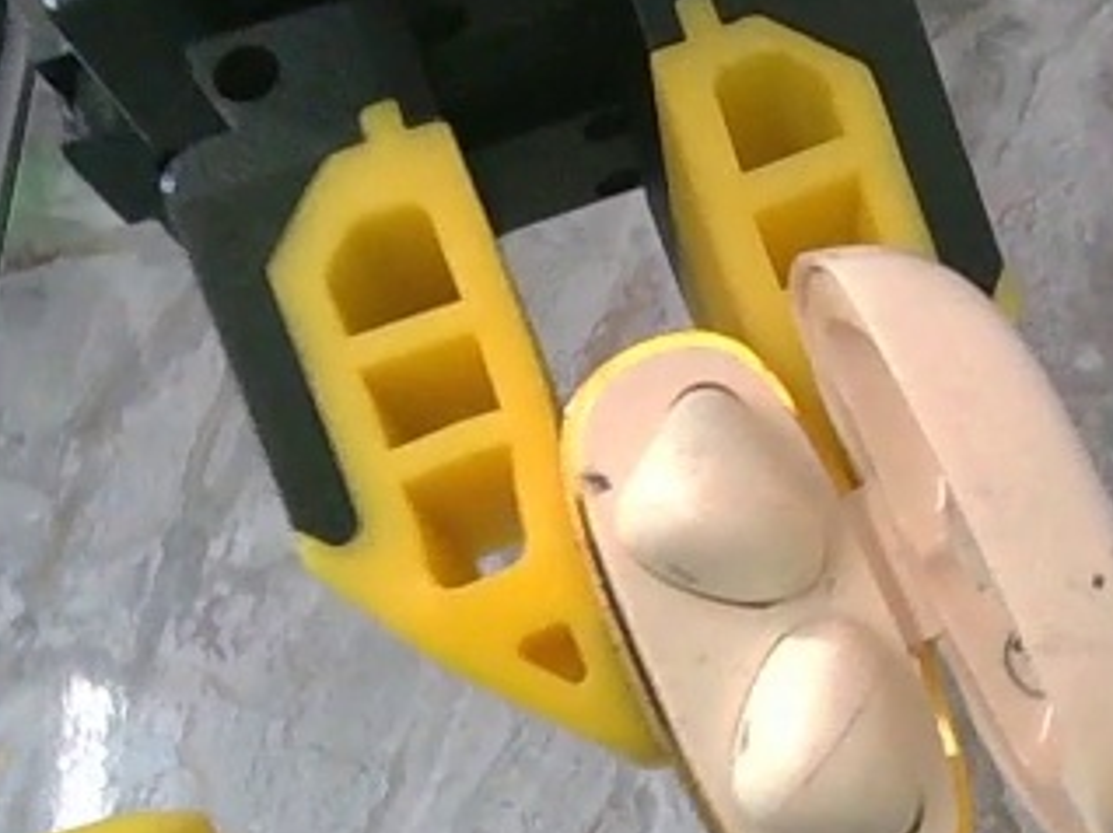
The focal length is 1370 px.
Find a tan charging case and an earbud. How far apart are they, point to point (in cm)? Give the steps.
Tan charging case: at (789, 603), depth ~ 11.3 cm
Earbud: at (834, 761), depth ~ 10.6 cm
Difference across the image ~ 1.1 cm
Depth difference = 11.3 - 10.6 = 0.7 cm
Straight-line distance = sqrt(difference across the image**2 + depth difference**2) = sqrt(1.1**2 + 0.7**2) = 1.3 cm
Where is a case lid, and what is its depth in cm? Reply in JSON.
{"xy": [999, 526], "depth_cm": 10.1}
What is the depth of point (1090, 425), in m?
0.454
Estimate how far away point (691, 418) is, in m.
0.114
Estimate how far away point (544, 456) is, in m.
0.123
